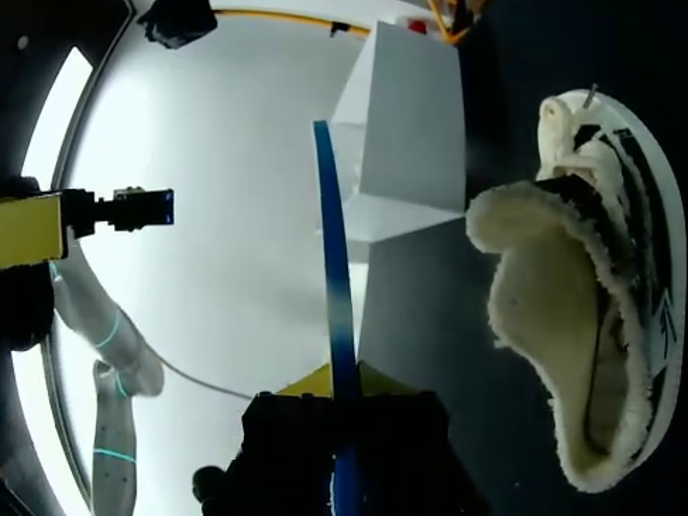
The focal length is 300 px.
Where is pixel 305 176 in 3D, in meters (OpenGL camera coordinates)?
(-0.207, 0.431, -1.539)

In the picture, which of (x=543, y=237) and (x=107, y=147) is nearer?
(x=543, y=237)

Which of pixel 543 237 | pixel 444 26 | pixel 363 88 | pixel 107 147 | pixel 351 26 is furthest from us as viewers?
pixel 444 26

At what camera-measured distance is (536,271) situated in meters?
0.142

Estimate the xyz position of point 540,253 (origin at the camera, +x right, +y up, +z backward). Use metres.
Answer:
(0.110, 0.003, -0.141)

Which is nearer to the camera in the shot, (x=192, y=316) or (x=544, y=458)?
(x=544, y=458)

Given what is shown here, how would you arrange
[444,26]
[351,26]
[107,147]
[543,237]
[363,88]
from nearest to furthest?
1. [543,237]
2. [363,88]
3. [351,26]
4. [107,147]
5. [444,26]

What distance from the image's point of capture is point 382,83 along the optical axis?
12.99 inches

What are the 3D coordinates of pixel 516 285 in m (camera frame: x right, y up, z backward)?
(0.095, -0.015, -0.144)

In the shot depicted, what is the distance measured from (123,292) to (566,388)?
1790mm

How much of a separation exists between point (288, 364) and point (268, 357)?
0.362 feet

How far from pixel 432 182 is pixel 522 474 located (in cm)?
33.2

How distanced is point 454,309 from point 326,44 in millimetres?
1945

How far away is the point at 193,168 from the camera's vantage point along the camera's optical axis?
1.414 meters

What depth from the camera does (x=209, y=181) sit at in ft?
4.695

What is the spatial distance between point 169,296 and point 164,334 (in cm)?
21.2

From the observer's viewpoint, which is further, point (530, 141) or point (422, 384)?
point (422, 384)

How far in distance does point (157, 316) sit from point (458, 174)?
156.8 cm

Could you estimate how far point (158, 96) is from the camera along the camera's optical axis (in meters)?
1.365

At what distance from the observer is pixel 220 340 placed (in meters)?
1.411

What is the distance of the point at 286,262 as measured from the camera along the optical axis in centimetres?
150.4

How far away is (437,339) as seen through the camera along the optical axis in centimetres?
37.4

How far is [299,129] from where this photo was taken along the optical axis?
60.99 inches
